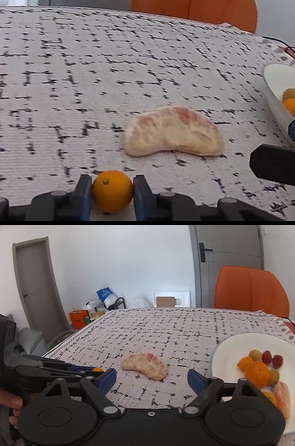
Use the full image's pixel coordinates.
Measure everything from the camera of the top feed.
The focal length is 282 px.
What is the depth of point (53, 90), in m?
0.244
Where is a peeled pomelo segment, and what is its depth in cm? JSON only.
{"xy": [173, 136], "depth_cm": 21.5}
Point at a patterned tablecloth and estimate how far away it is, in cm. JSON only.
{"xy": [4, 96], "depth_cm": 22.5}
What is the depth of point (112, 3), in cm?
165.5
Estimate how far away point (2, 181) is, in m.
0.164
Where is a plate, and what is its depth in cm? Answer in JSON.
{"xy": [278, 85], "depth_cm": 31.7}
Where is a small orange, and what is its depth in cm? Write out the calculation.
Position in the image: (111, 191)
Edge pixels: (112, 170), (112, 214)
Size in the image = 214 - 170 = 44 px
Physical size ≈ 2.4 cm
Distance = focal length × physical size / size in the image = 282 × 2.4 / 44 = 15.4 cm
